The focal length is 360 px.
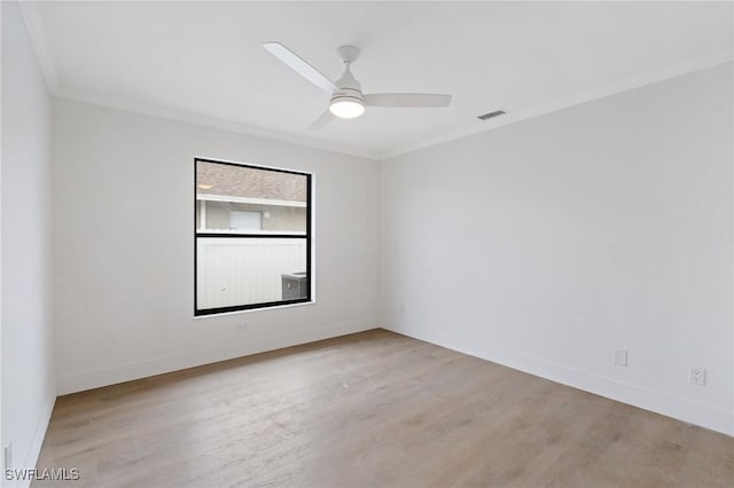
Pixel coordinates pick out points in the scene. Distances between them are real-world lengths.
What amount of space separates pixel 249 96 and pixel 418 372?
2.99 metres

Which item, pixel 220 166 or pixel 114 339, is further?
pixel 220 166

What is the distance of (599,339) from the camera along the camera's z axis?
3.04 meters

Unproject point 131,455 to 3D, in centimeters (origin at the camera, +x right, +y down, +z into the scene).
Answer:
(-142, 127, 216)

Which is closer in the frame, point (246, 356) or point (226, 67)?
point (226, 67)

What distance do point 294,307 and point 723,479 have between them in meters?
3.78

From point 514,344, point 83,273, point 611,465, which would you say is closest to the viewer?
point 611,465

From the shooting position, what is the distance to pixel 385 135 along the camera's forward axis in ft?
14.2

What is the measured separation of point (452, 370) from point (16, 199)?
11.4ft

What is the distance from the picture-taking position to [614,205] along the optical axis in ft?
9.69

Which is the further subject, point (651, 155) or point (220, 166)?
point (220, 166)

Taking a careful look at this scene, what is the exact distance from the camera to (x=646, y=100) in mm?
2781

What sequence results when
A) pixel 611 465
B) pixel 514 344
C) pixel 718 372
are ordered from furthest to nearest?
pixel 514 344, pixel 718 372, pixel 611 465

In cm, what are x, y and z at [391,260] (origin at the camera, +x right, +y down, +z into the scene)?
(35, 23, 506)

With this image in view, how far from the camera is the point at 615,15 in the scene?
6.69 feet

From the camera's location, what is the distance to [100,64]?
2566 mm

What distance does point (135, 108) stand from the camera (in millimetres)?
3285

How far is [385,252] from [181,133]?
2908mm

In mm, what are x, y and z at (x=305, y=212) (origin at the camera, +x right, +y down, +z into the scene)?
(-796, -409, 4664)

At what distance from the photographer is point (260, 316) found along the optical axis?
4129 mm

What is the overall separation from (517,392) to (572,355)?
0.63 meters

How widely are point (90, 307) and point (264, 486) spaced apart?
232 centimetres

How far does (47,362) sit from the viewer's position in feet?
8.59
